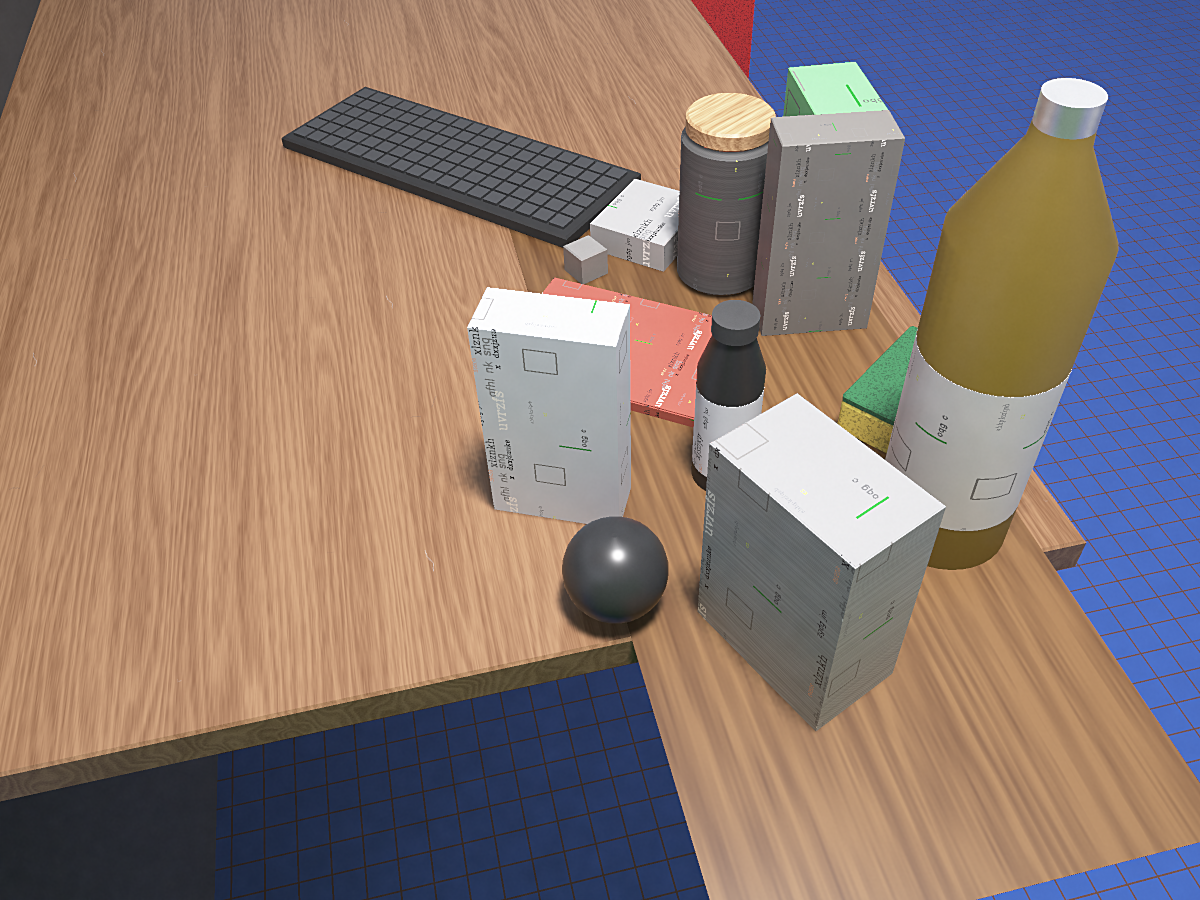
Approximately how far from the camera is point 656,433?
0.783m

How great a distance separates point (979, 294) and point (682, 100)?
682 millimetres

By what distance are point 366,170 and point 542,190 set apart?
18.7cm

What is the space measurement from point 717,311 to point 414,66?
2.395 ft

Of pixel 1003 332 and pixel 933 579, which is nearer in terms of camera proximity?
pixel 1003 332

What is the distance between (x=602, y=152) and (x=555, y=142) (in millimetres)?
54

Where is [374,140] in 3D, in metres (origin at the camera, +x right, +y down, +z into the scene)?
(-0.230, -0.316, 1.065)

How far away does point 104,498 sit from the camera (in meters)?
0.751

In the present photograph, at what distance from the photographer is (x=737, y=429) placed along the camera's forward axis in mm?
563

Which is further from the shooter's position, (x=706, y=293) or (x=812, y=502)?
(x=706, y=293)

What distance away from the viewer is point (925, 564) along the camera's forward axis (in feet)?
1.817

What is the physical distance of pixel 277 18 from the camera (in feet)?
4.330

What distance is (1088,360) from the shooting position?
2112 mm

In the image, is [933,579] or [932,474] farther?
[933,579]

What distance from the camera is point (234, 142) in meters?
1.104

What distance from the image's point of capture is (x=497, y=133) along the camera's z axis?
42.06 inches

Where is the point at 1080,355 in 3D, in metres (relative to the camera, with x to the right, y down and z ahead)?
(0.979, -0.193, 2.124)
